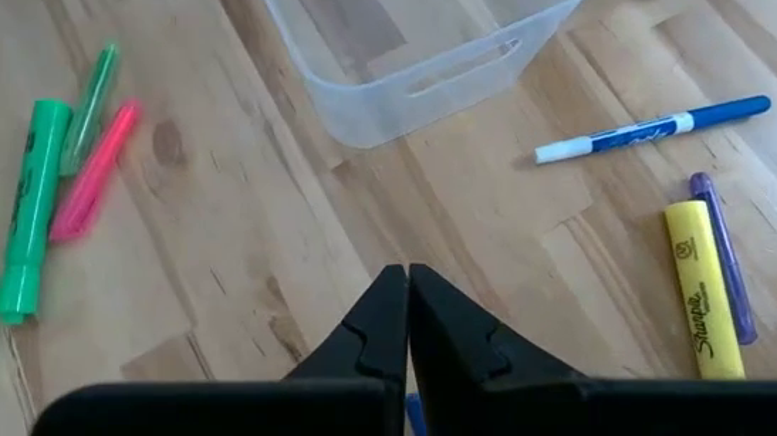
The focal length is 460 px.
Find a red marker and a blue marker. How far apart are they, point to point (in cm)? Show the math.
Red marker: pixel (78, 208), depth: about 24.4 cm
Blue marker: pixel (678, 124), depth: about 25.1 cm
Offset in the image plane: about 32.8 cm
Depth offset = 25.1 - 24.4 = 0.7 cm
Distance = sqrt(offset in the image plane^2 + depth offset^2) = sqrt(32.8^2 + 0.7^2) = 32.8 cm
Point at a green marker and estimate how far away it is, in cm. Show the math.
Pixel: (34, 200)
Opposite edges: (12, 323), (52, 100)
Span in the image = sqrt((52 - 12)^2 + (323 - 100)^2) = 227 px
True span: about 12.0 cm
Depth = focal length * true span / span in the image = 460 * 12.0 / 227 = 24.3 cm
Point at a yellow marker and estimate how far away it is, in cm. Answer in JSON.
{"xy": [713, 333], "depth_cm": 21.8}
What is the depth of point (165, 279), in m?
0.24
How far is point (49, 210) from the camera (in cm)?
24.4
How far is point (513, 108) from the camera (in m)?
0.27
